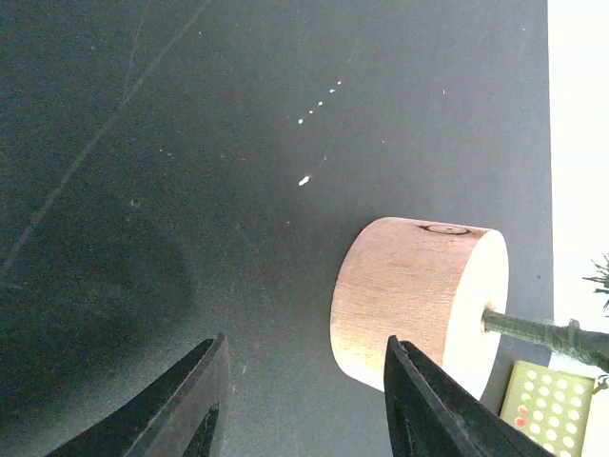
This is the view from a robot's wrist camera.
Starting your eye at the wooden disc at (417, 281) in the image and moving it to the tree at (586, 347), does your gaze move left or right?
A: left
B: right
B
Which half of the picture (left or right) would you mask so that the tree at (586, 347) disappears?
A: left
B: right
B
